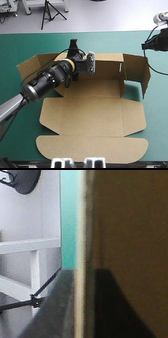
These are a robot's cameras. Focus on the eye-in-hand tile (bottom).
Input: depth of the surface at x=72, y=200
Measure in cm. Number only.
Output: 53.2
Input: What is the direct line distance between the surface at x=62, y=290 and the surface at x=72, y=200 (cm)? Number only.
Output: 43.6
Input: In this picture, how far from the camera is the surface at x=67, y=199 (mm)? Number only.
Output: 539
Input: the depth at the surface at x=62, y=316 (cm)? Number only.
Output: 9.2
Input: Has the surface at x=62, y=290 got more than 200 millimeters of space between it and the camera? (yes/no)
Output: no
